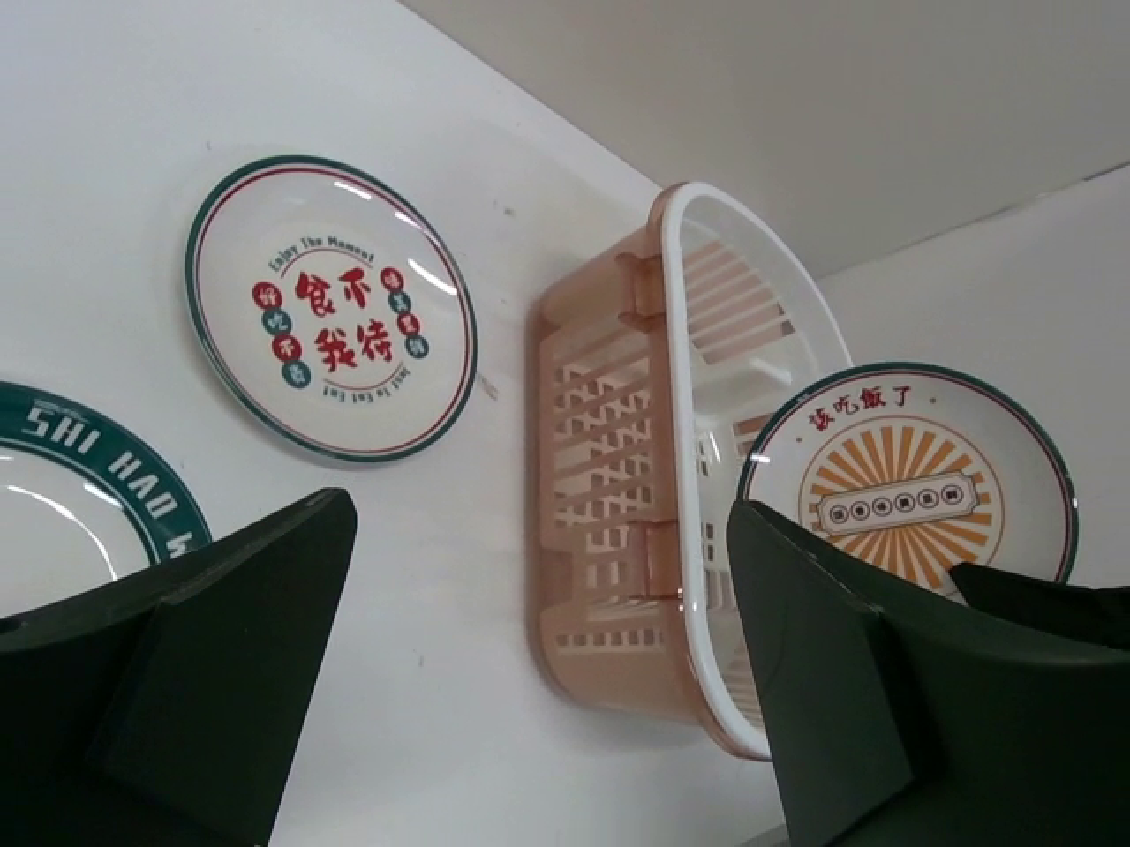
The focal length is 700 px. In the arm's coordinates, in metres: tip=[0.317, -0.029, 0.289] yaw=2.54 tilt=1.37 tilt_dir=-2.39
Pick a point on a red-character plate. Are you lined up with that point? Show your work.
Red-character plate: pixel (331, 304)
Going straight down, the gripper lands at: (130, 615)
Gap right in the picture ≈ 0.071 m
Gap up in the picture ≈ 0.203 m
Picture right, in the arm's axes = (cos(yaw), sin(yaw)) = (cos(2.54), sin(2.54)) = (-0.824, 0.566)
Picture up, in the arm's axes = (-sin(yaw), cos(yaw)) = (-0.566, -0.824)
Move = gap right × picture right + gap up × picture up = 0.071 × (-0.824, 0.566) + 0.203 × (-0.566, -0.824) = (-0.173, -0.127) m
New position = tip + move = (0.317, -0.029) + (-0.173, -0.127) = (0.144, -0.156) m
Distance to move = √((-0.173)² + (-0.127)²) = 0.215 m
Lined up (within 0.02 m)? 0.215 ≥ 0.02, so no
